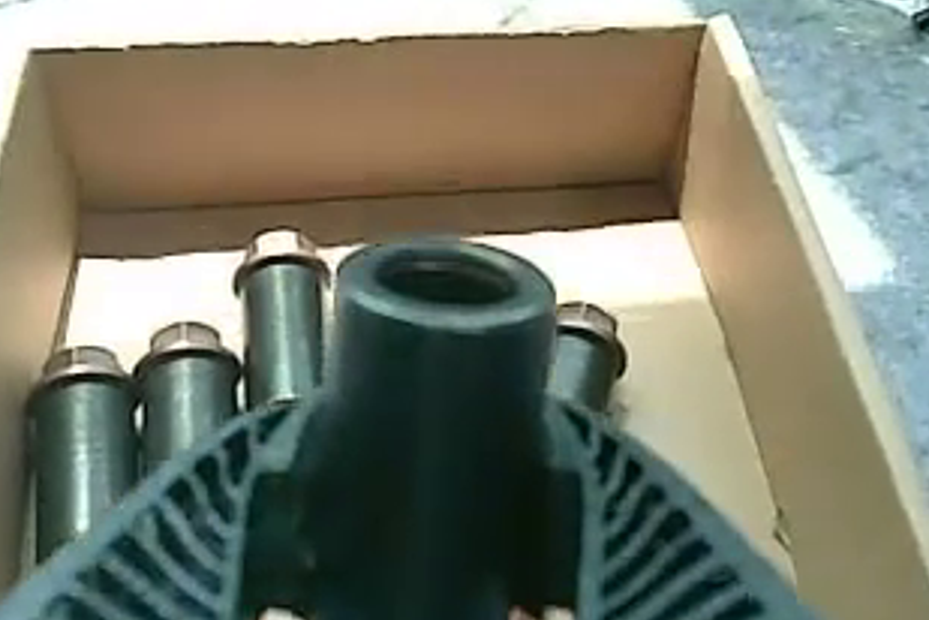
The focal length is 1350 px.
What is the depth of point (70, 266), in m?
0.295
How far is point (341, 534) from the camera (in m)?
0.114
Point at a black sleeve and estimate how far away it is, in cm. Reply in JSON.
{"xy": [416, 356], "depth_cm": 10.6}
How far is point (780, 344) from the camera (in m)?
0.259
